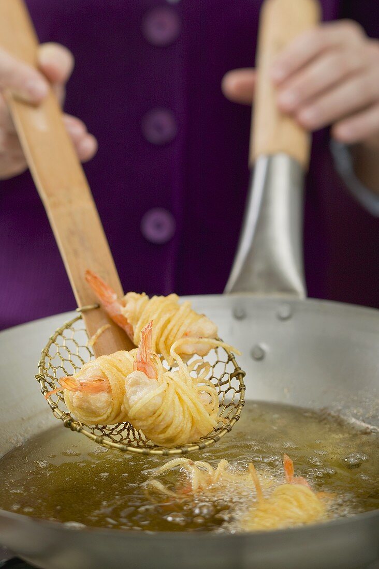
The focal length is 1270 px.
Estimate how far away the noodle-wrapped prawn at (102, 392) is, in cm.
64.3
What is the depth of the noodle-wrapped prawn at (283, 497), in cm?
61.1
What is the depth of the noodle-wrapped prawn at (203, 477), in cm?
64.1
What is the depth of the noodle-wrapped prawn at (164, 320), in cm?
67.7
